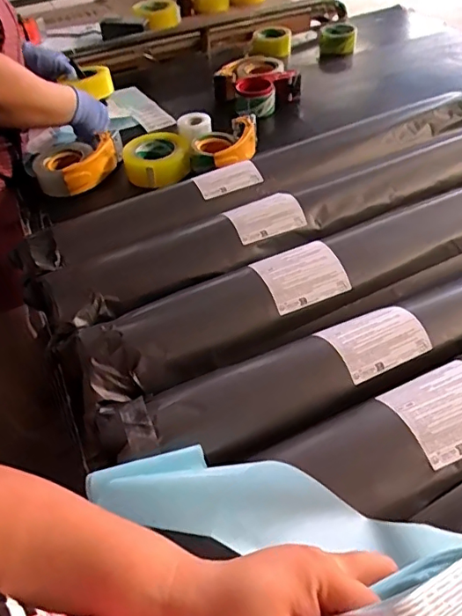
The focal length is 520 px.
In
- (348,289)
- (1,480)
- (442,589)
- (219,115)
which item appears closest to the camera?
(442,589)

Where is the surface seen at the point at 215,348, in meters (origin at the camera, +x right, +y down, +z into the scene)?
(-0.019, 0.046, 0.600)

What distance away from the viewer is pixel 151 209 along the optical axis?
0.751m

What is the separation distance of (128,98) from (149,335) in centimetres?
81.7

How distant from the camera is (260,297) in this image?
0.618 m

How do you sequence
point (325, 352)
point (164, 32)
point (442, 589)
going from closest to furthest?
point (442, 589) → point (325, 352) → point (164, 32)

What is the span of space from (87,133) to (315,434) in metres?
0.774

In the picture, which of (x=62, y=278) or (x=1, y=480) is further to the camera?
(x=62, y=278)

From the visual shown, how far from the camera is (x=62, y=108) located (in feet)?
3.271

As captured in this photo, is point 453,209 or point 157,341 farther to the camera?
point 453,209

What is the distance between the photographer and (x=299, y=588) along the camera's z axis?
0.266 metres

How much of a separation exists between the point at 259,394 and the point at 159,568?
0.267 metres

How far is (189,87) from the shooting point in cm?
143.6

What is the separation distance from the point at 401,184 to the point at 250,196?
8.75 inches

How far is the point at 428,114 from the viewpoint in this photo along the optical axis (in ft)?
2.914

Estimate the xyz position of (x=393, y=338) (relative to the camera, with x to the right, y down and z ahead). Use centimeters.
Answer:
(17.2, 3.2, 56.0)

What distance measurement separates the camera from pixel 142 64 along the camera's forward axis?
137.2 centimetres

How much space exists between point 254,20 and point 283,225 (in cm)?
99.0

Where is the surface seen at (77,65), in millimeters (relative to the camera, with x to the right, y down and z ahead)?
(-380, -602, 1273)

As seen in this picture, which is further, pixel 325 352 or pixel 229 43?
pixel 229 43

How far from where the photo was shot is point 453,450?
47.4 cm

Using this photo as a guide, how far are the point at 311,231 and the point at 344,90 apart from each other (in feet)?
2.506

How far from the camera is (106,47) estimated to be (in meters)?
1.326
